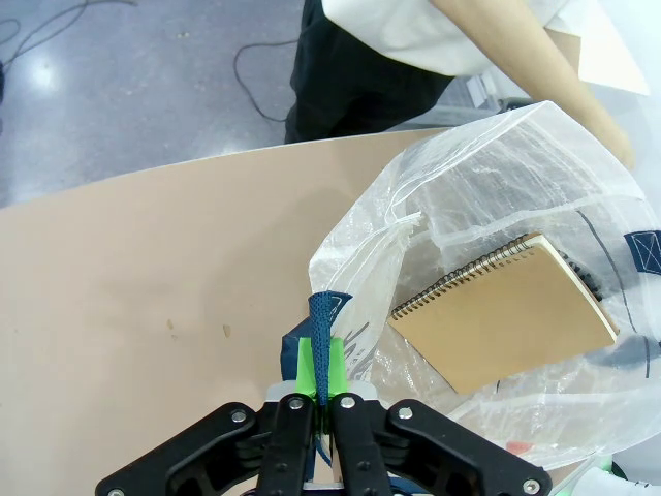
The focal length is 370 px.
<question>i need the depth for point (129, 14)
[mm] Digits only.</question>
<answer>1291</answer>
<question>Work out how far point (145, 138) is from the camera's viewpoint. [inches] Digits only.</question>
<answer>48</answer>
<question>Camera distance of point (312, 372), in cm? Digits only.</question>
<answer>12</answer>
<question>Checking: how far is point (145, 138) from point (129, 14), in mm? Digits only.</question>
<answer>710</answer>
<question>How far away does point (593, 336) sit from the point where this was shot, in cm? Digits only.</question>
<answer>25</answer>
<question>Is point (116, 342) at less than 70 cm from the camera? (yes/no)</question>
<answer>yes</answer>
